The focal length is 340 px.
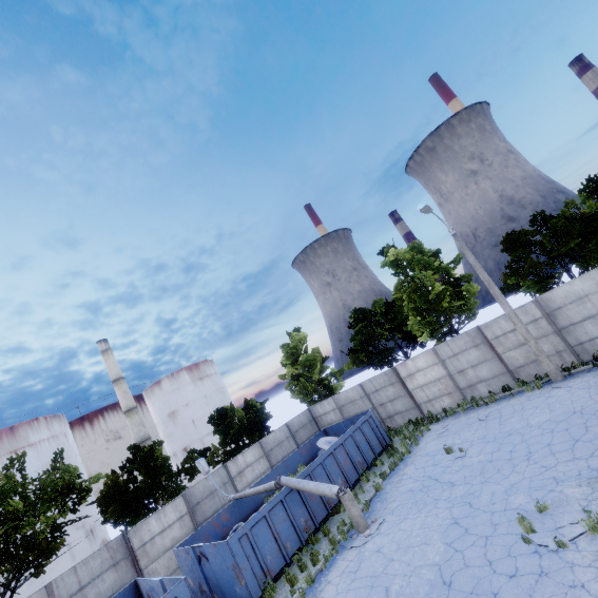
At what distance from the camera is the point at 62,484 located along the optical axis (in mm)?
17544

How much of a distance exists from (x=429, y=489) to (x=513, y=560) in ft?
16.9

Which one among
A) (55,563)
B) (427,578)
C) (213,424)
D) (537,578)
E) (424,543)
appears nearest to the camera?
(537,578)

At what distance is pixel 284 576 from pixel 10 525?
12.6 meters

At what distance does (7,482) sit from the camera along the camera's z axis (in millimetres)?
16269

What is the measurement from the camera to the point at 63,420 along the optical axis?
1680 inches

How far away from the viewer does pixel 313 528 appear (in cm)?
1386

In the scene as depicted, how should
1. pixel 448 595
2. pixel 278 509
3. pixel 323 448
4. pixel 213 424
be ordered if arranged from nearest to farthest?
pixel 448 595 → pixel 278 509 → pixel 323 448 → pixel 213 424

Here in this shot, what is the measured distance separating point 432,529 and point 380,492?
4742 millimetres

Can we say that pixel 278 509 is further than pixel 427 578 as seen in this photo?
Yes

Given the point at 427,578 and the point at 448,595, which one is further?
the point at 427,578

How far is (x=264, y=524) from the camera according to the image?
12.6m

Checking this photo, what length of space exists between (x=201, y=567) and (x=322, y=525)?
16.1 ft

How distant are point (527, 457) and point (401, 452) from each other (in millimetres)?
6889

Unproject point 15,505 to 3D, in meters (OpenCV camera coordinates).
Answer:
(-12.95, 9.47, 14.79)

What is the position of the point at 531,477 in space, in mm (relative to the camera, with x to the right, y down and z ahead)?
(6957, 5384, 10240)

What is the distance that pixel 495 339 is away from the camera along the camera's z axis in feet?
60.6

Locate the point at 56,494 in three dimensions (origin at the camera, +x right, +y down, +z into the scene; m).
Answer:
(-13.11, 10.58, 17.58)

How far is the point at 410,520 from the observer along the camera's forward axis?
446 inches

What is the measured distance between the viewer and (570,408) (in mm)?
13067

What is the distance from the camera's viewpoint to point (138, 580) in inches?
489

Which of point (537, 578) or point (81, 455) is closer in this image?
point (537, 578)

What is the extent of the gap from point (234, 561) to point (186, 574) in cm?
407
